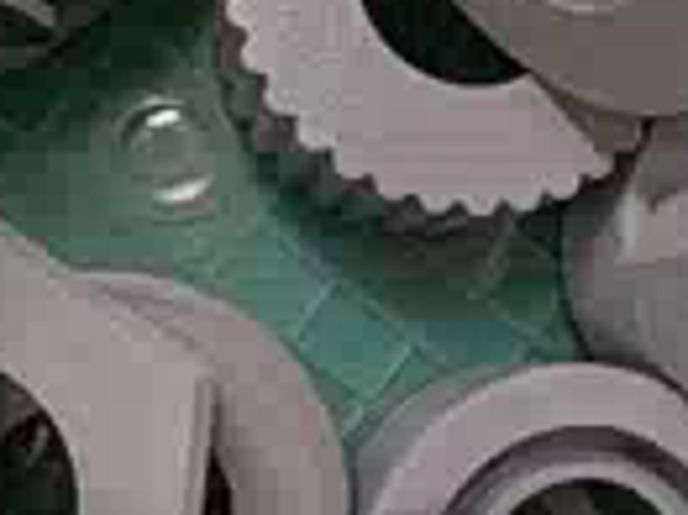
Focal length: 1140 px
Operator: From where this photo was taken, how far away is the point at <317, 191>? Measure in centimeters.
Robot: 27.3
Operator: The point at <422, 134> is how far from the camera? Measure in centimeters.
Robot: 24.6
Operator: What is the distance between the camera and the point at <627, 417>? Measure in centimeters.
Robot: 24.6
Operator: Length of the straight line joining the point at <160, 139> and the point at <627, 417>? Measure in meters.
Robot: 0.136
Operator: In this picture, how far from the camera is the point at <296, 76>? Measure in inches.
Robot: 9.6
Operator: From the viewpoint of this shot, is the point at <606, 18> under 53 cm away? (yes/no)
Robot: yes
